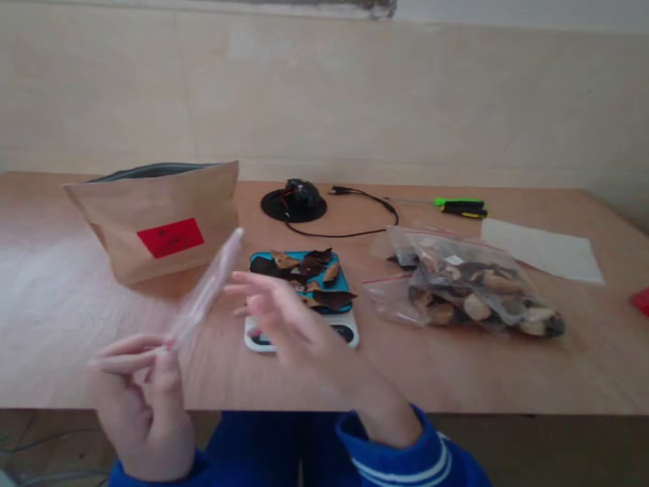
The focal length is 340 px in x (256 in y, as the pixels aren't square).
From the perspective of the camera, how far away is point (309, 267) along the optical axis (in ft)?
1.55

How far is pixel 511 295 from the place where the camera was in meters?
0.45

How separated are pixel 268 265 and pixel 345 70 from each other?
0.43 metres

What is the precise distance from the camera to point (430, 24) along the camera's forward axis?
46.9cm

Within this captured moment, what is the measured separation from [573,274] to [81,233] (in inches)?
30.70

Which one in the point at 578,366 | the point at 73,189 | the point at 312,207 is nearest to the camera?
the point at 73,189

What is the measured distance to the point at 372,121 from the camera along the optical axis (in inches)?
23.46

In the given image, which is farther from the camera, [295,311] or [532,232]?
[532,232]

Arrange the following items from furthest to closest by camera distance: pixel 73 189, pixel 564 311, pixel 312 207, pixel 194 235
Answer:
pixel 312 207 > pixel 564 311 > pixel 194 235 > pixel 73 189

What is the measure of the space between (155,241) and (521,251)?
563 millimetres

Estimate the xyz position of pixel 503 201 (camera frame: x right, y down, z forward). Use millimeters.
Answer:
(346, -115, 710)

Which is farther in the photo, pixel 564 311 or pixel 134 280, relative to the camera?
pixel 564 311

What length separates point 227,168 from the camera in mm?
357

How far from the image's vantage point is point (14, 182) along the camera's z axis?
597 mm

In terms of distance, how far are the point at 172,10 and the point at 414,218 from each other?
1.883 feet

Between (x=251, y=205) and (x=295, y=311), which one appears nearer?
(x=295, y=311)

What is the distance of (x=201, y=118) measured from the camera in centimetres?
57.1

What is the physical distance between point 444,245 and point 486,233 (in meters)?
0.20

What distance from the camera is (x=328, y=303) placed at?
0.43m

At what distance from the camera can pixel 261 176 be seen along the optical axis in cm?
69.0

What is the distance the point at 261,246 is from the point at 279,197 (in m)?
0.15

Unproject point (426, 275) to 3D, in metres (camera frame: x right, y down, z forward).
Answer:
(0.120, 0.049, 0.443)

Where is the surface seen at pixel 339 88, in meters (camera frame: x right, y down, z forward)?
(0.024, -0.343, 0.538)
